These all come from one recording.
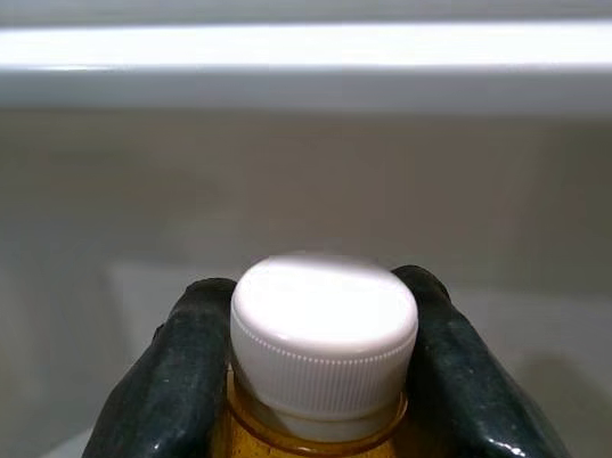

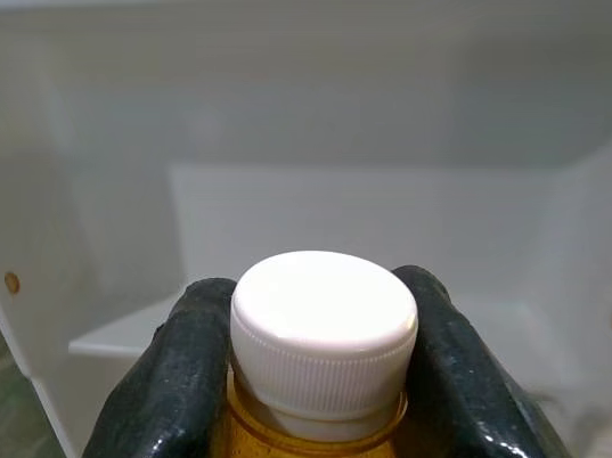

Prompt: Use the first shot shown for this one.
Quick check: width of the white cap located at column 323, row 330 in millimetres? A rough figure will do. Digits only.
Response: 25

